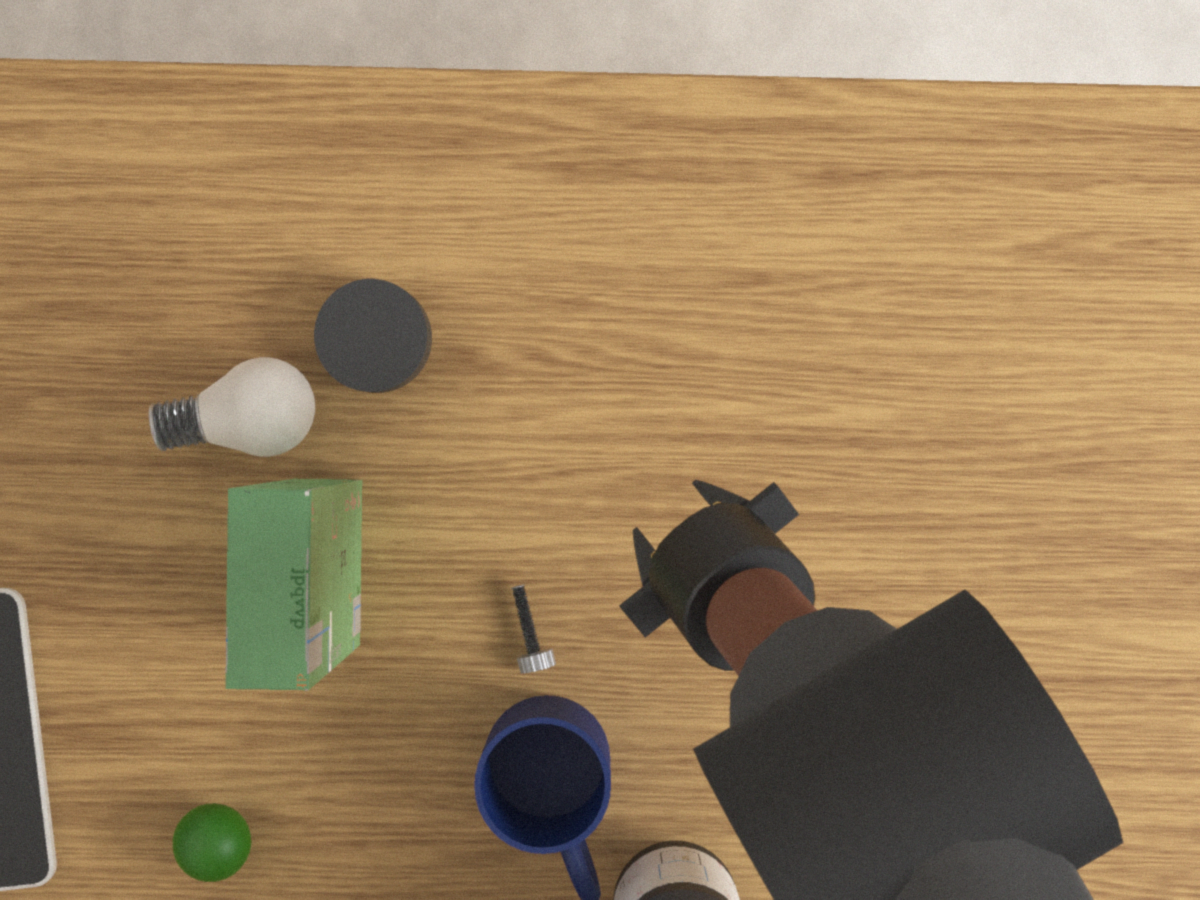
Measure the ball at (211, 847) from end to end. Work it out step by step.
Real span ≈ 3.9 cm
Edges: (211, 803), (211, 881)
Span in the image = 881 − 803 = 78 px
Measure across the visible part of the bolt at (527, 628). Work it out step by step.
Real span ≈ 4.5 cm
Edges: (517, 585), (538, 670)
Span in the image = √((538 − 517)² + (670 − 585)²) = 88 px
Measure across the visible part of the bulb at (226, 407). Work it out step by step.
Real span ≈ 8.3 cm
Edges: (150, 407), (314, 407)
Span in the image = 314 − 150 = 164 px
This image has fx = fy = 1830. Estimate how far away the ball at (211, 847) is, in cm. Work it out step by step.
Distance from the camera = focal length × real span / span in the image = 1830 × 3.9 / 78 = 91.5 cm
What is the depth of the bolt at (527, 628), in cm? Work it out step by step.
Distance from the camera = focal length × real span / span in the image = 1830 × 4.5 / 88 = 93.6 cm
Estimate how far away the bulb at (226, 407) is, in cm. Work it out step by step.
Distance from the camera = focal length × real span / span in the image = 1830 × 8.3 / 164 = 92.6 cm
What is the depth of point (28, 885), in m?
0.955
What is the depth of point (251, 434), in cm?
91.5
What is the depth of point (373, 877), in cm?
96.3
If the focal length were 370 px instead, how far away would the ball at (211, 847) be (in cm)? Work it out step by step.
Distance from the camera = focal length × real span / span in the image = 370 × 3.9 / 78 = 18.5 cm
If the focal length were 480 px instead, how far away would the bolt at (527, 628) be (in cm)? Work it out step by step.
Distance from the camera = focal length × real span / span in the image = 480 × 4.5 / 88 = 24.5 cm
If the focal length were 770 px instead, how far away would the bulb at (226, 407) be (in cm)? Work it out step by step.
Distance from the camera = focal length × real span / span in the image = 770 × 8.3 / 164 = 39.0 cm
